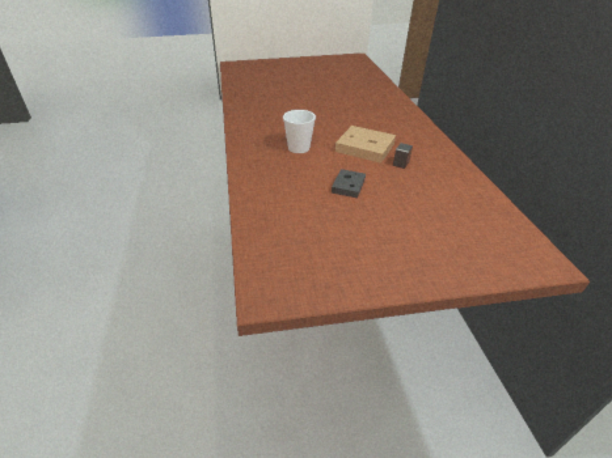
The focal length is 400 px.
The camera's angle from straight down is 49°.
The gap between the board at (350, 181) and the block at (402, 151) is 9 cm.
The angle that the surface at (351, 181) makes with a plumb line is 87°.
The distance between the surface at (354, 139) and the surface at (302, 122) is 14 cm.
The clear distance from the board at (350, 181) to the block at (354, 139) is 9 cm.
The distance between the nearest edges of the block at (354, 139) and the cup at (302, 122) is 6 cm.
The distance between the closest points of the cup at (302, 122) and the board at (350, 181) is 13 cm.
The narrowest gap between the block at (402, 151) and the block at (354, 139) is 3 cm.
